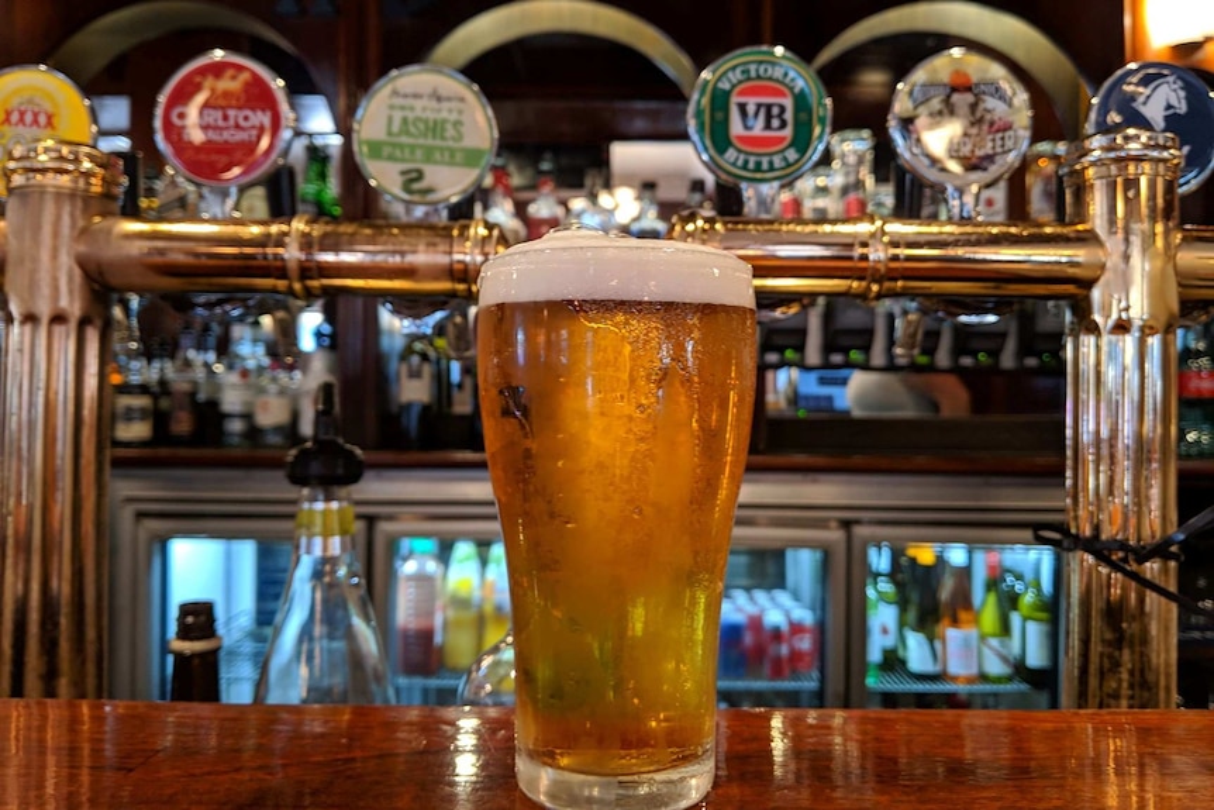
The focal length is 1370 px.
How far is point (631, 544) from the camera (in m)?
0.533
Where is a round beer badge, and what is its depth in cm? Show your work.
Pixel: (424, 135)
Endpoints: (354, 119), (496, 151)
Apparent span = sqrt((496 - 354)^2 + (151 - 119)^2) = 146 px
Real span: about 10.1 cm
Distance from the camera = focal length * real span / apparent span = 1370 * 10.1 / 146 = 94.8 cm
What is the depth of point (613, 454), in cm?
52.9
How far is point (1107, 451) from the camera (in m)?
0.720
